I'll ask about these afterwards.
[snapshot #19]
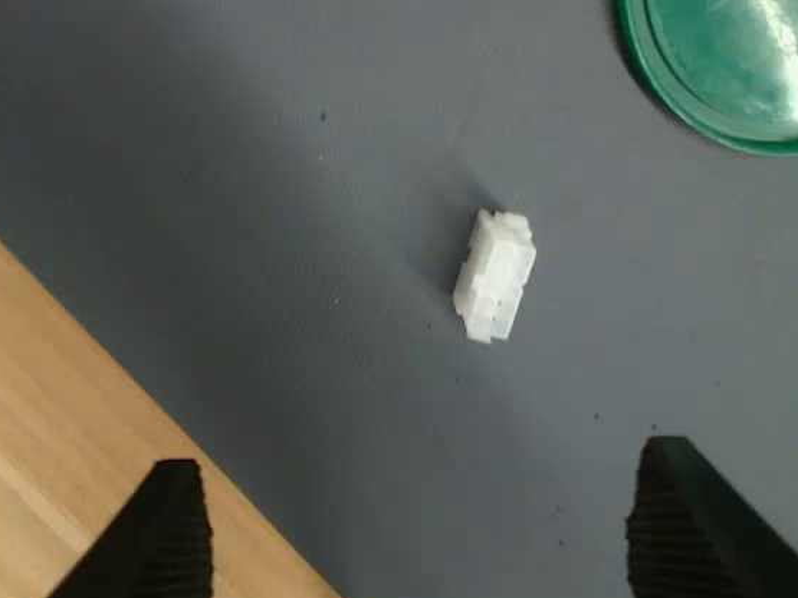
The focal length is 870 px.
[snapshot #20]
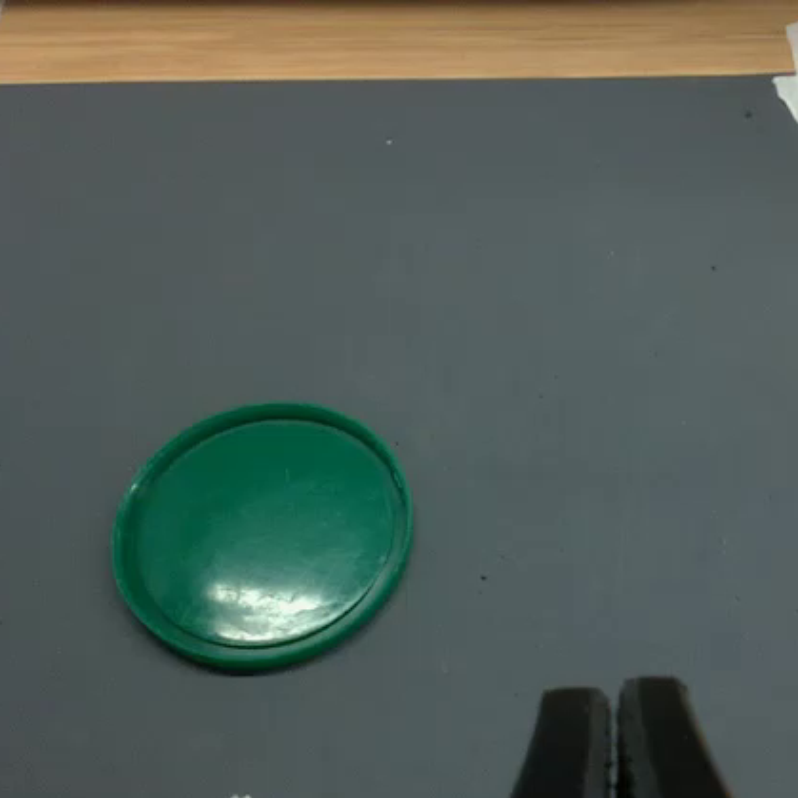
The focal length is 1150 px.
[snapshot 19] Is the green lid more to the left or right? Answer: right
